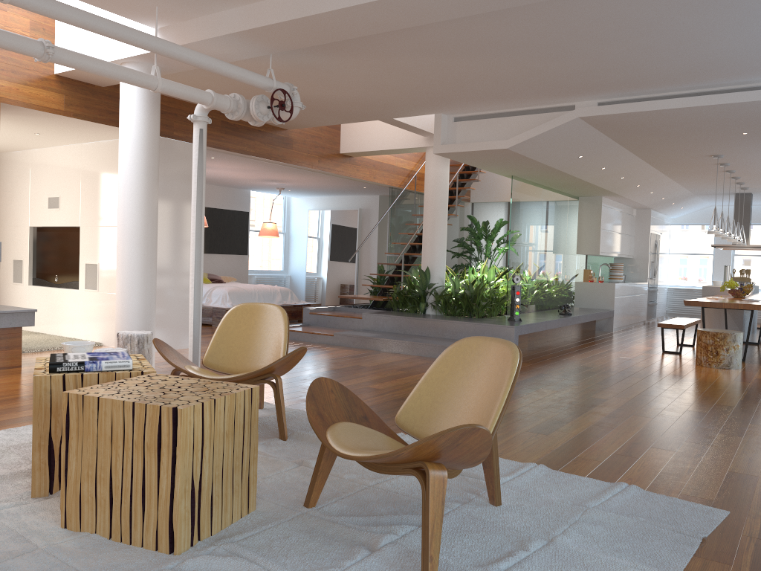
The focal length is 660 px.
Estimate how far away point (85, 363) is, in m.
2.972
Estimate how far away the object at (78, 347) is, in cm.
319.5
